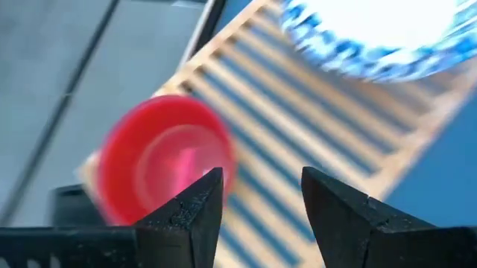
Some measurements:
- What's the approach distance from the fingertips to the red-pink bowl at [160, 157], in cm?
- The red-pink bowl at [160, 157]: 12.8 centimeters.
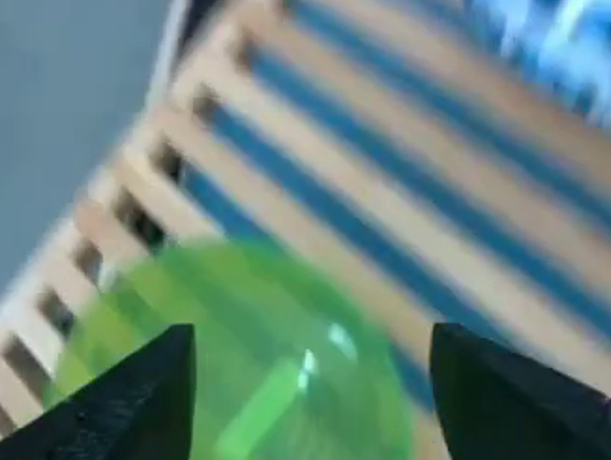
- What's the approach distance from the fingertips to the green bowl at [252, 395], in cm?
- The green bowl at [252, 395]: 8.9 centimeters.
